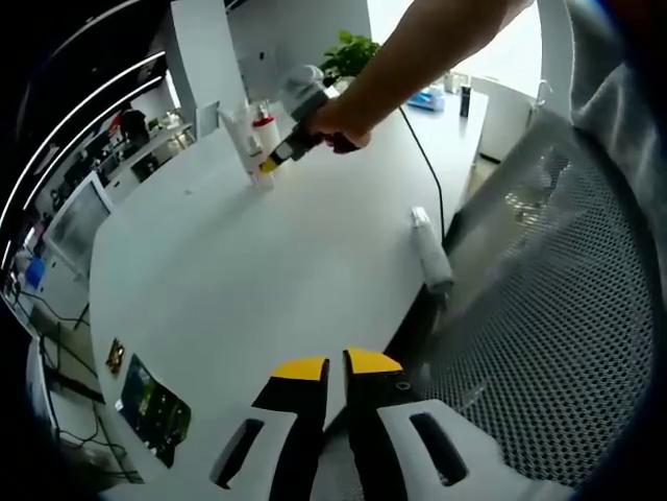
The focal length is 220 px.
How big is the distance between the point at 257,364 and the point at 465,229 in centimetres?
29.9

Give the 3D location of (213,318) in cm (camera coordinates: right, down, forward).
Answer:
(-15.8, 8.7, 24.0)

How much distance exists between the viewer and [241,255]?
0.993 feet

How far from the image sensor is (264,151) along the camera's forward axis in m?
0.368

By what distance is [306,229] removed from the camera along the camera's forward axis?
1.045 ft

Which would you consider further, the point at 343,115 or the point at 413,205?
the point at 413,205

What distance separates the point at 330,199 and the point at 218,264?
20.6 cm

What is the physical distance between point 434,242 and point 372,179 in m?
0.184

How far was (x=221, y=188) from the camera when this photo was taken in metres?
0.448

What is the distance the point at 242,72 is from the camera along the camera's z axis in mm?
2399

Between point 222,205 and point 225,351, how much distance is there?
11.80 inches

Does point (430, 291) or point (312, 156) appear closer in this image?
point (430, 291)

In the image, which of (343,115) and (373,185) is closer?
(343,115)

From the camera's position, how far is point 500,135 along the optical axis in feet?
5.113

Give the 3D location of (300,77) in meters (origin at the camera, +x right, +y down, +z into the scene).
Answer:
(-0.048, -0.227, 0.223)

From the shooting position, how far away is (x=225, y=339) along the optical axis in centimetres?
22.0

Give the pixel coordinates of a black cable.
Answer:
[429, 166]

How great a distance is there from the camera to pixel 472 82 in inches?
53.11
